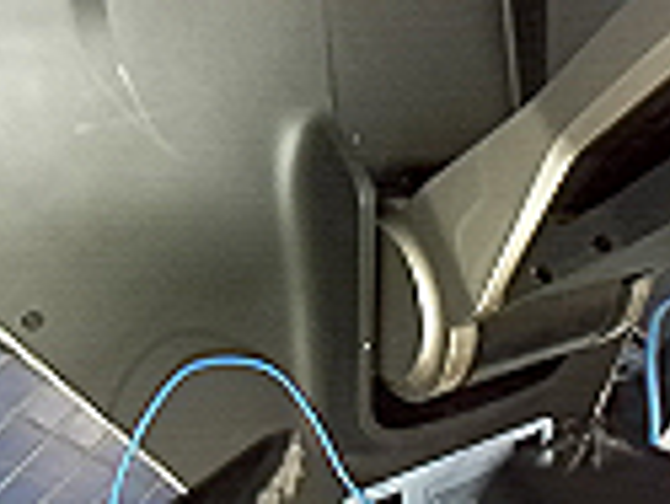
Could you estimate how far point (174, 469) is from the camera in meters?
0.291

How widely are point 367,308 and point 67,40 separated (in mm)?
208

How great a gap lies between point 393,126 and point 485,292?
0.167 meters

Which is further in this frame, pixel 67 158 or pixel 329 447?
pixel 329 447

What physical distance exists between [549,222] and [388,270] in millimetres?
94

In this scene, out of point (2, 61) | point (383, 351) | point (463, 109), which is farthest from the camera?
point (463, 109)

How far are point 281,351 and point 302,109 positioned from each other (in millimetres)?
150

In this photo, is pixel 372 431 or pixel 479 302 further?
pixel 372 431

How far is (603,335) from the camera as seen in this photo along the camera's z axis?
316mm

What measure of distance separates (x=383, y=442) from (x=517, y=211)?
189 mm

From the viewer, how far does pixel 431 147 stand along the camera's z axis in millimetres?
369

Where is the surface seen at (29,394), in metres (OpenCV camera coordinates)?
(-0.347, 0.162, 0.553)

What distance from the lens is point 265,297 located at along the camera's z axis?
297 mm

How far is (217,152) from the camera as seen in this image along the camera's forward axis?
0.905ft

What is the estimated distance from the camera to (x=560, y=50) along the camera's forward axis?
0.374 meters

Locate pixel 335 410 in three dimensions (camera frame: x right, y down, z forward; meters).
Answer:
(0.000, 0.107, 0.323)

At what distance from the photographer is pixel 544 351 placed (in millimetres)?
293

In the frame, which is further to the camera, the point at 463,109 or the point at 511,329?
the point at 463,109

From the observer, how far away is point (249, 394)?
0.301 m

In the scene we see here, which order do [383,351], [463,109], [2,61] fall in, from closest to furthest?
[2,61]
[383,351]
[463,109]

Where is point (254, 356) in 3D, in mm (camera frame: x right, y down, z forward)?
(-50, 65, 299)

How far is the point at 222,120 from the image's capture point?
275 mm

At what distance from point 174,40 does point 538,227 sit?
20.9 centimetres
